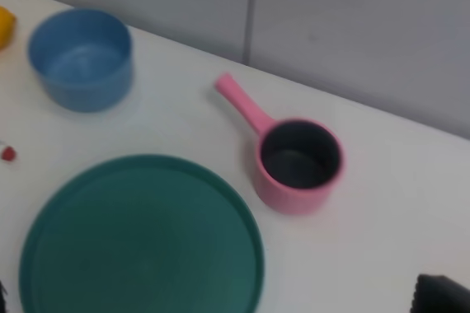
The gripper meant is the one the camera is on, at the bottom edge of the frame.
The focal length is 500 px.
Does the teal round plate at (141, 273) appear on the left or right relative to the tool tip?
left
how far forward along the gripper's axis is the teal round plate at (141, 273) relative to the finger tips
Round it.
roughly 12 inches
